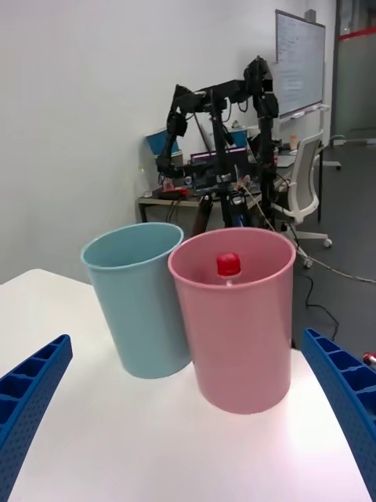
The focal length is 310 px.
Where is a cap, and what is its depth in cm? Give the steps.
Pixel: (228, 263)
Edge pixels: (227, 253), (229, 277)
Apparent size = √((229 - 227)² + (277 - 253)²) = 24 px
Actual size ≈ 3.3 cm
Depth = focal length × actual size / apparent size = 310 × 3.3 / 24 = 42.6 cm
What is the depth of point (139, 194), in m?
2.067
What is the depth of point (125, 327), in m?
0.468
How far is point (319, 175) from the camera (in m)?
2.834
